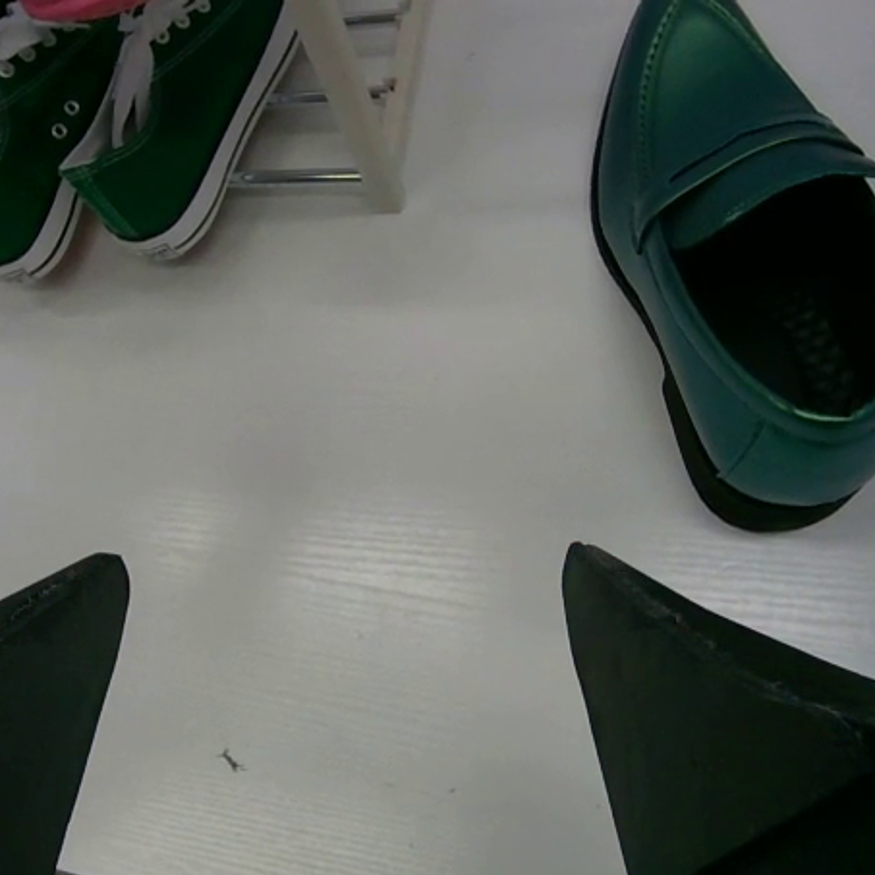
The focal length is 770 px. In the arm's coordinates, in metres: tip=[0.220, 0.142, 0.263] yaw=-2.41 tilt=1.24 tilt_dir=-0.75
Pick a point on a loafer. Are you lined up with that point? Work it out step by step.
Loafer: pixel (727, 143)
Where the gripper would land if lowered straight down: (502, 676)
Error right in the picture ≈ 0.125 m
Error up in the picture ≈ 0.213 m
Picture right, in the arm's axes = (cos(yaw), sin(yaw)) = (cos(-2.41), sin(-2.41)) = (-0.744, -0.668)
Picture up, in the arm's axes = (-sin(yaw), cos(yaw)) = (0.668, -0.744)
Move = error right · picture right + error up · picture up = 0.125 · (-0.744, -0.668) + 0.213 · (0.668, -0.744) = (0.049, -0.242) m
Target = tip + move = (0.220, 0.142) + (0.049, -0.242) = (0.269, -0.100) m
Length of the move = √(0.049² + (-0.242)²) = 0.247 m
Lined up (within 0.02 m)? 0.247 ≥ 0.02, so no
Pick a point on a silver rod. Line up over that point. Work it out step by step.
Silver rod: pixel (308, 174)
Where the gripper would land if lowered straight down: (502, 676)
Error right in the picture ≈ -0.093 m
Error up in the picture ≈ 0.300 m
Picture right, in the arm's axes = (cos(yaw), sin(yaw)) = (cos(-2.41), sin(-2.41)) = (-0.744, -0.668)
Picture up, in the arm's axes = (-sin(yaw), cos(yaw)) = (0.668, -0.744)
Move = error right · picture right + error up · picture up = -0.093 · (-0.744, -0.668) + 0.300 · (0.668, -0.744) = (0.270, -0.161) m
Target = tip + move = (0.220, 0.142) + (0.270, -0.161) = (0.490, -0.019) m
Length of the move = √(0.270² + (-0.161)²) = 0.314 m
Lined up before the move (within 0.02 m)? 0.314 ≥ 0.02, so no
